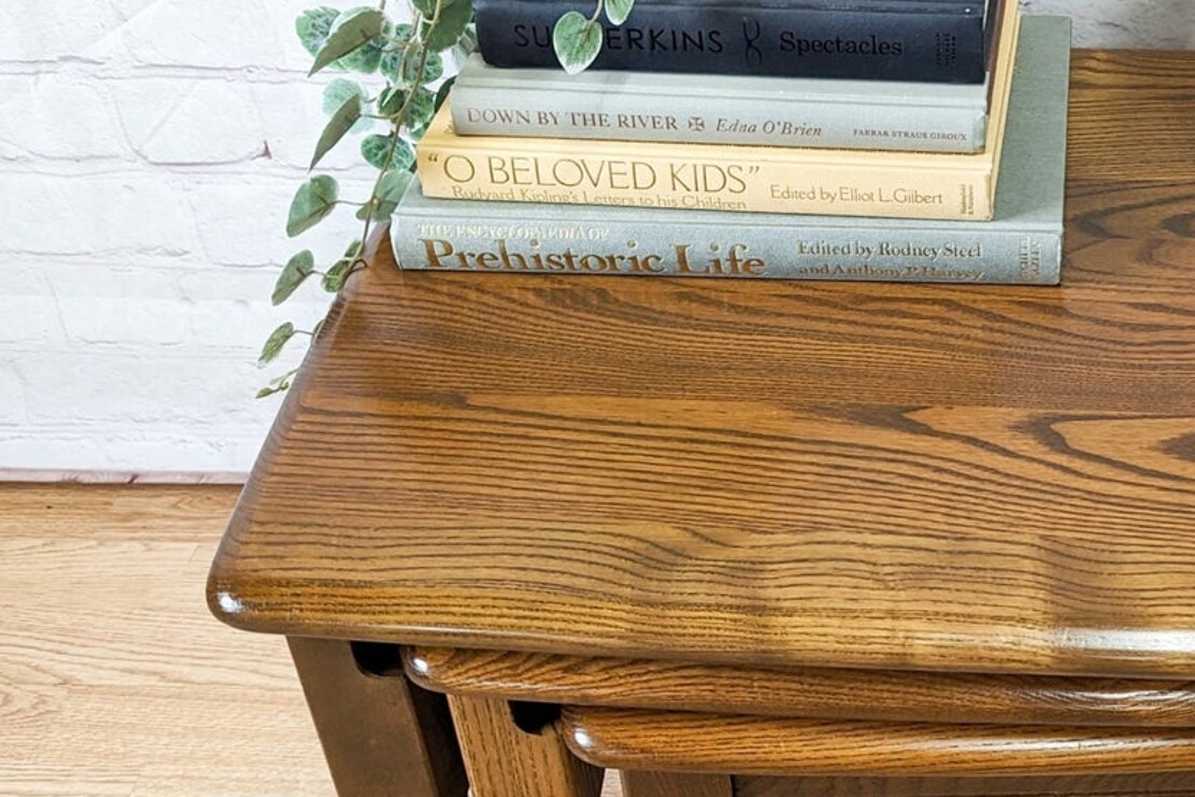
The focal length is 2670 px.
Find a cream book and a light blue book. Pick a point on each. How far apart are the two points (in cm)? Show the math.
Cream book: at (728, 169), depth ≈ 99.1 cm
Light blue book: at (788, 235), depth ≈ 99.7 cm
Difference across the image ≈ 3.3 cm
Depth difference = 99.7 - 99.1 = 0.6 cm
Straight-line distance = √(difference across the image² + depth difference²) = √(3.3² + 0.6²) = 3.4 cm
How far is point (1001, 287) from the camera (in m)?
1.009
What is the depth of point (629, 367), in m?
0.969
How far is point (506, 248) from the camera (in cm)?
100.7
